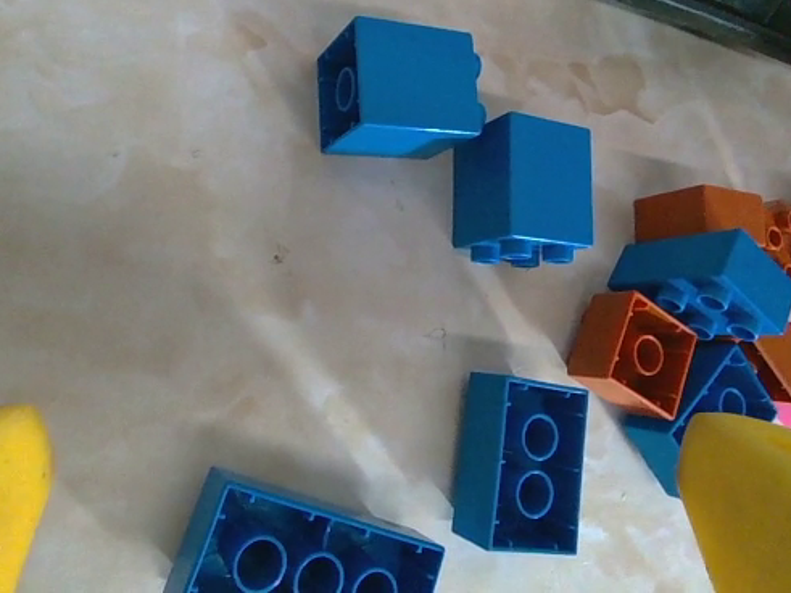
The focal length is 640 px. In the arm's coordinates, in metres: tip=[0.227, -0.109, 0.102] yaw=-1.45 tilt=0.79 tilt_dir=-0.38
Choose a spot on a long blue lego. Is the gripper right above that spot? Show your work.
Long blue lego: at (712, 279)
Going straight down, the gripper lands at: (220, 400)
Offset right in the picture ≈ 0.141 m
Offset up in the picture ≈ 0.035 m
Picture right, in the arm's axes = (cos(yaw), sin(yaw)) = (cos(-1.45), sin(-1.45)) = (0.121, -0.993)
Picture up, in the arm's axes = (-sin(yaw), cos(yaw)) = (0.993, 0.121)
Move = offset right * picture right + offset up * picture up = 0.141 * (0.121, -0.993) + 0.035 * (0.993, 0.121) = (0.052, -0.136) m
Goal = tip + move = (0.227, -0.109) + (0.052, -0.136) = (0.279, -0.245) m
Distance to move = sqrt(0.052^2 + (-0.136)^2) = 0.146 m
Lined up (within 0.02 m)? 0.146 >= 0.02, so no
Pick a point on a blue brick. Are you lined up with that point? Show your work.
Blue brick: at (522, 432)
Going straight down, the gripper lands at: (220, 400)
Offset right in the picture ≈ 0.083 m
Offset up in the picture ≈ -0.010 m
Picture right, in the arm's axes = (cos(yaw), sin(yaw)) = (cos(-1.45), sin(-1.45)) = (0.121, -0.993)
Picture up, in the arm's axes = (-sin(yaw), cos(yaw)) = (0.993, 0.121)
Move = offset right * picture right + offset up * picture up = 0.083 * (0.121, -0.993) + (-0.010) * (0.993, 0.121) = (0.000, -0.084) m
Goal = tip + move = (0.227, -0.109) + (0.000, -0.084) = (0.227, -0.193) m
Distance to move = sqrt(0.000^2 + (-0.084)^2) = 0.084 m
Lined up (within 0.02 m)? 0.084 >= 0.02, so no
